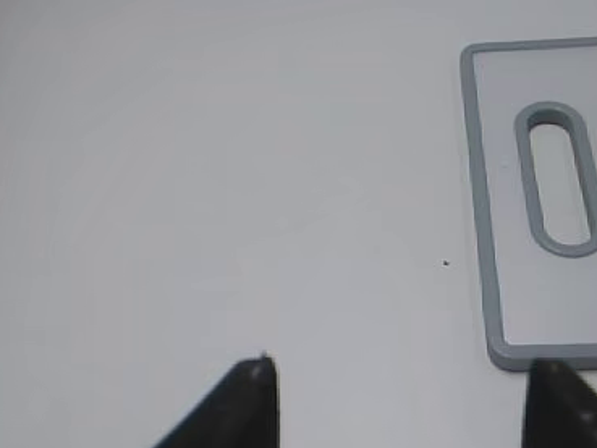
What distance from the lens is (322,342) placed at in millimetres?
386

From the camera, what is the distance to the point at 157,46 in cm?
54.4

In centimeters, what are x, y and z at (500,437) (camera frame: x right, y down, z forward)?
(8.8, 9.4, 34.3)

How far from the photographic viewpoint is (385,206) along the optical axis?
0.431 metres

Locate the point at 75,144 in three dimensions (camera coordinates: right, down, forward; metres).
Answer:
(-0.133, -0.048, 0.496)

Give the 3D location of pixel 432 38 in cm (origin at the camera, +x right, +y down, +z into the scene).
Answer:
(8.8, -12.2, 51.1)

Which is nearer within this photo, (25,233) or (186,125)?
(25,233)

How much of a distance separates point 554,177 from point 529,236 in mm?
46

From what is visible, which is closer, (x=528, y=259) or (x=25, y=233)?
(x=528, y=259)

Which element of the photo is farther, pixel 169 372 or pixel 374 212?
pixel 374 212

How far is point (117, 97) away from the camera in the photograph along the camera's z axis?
517mm

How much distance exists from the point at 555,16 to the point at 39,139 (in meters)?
0.335

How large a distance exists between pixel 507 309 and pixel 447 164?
10.3cm

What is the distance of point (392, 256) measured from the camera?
0.410m

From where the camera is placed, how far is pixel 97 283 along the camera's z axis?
1.406ft

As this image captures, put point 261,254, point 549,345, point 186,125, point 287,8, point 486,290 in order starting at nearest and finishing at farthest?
1. point 549,345
2. point 486,290
3. point 261,254
4. point 186,125
5. point 287,8

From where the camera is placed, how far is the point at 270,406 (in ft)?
0.368

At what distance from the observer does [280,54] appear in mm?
522

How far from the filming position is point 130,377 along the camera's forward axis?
0.391 meters

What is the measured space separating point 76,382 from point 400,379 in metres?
0.153

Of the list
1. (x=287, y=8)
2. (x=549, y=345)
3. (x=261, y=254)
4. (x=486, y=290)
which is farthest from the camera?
(x=287, y=8)

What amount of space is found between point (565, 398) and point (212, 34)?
477mm

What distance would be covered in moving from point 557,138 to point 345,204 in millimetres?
128
